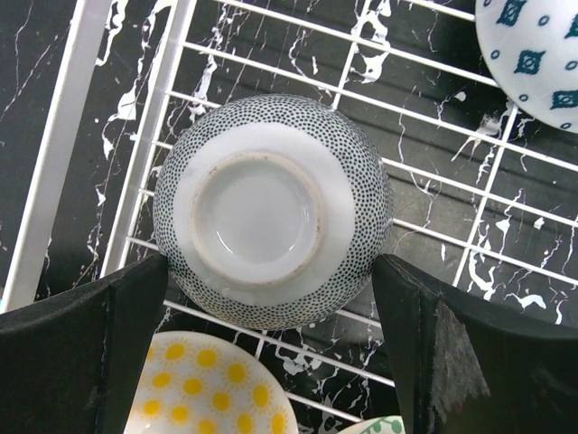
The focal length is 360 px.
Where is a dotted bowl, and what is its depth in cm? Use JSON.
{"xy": [271, 212], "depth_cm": 13.1}
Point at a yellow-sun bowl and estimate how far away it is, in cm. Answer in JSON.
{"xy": [202, 388], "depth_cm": 16.1}
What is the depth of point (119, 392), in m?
0.10
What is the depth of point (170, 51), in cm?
17.3
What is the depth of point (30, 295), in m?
0.13
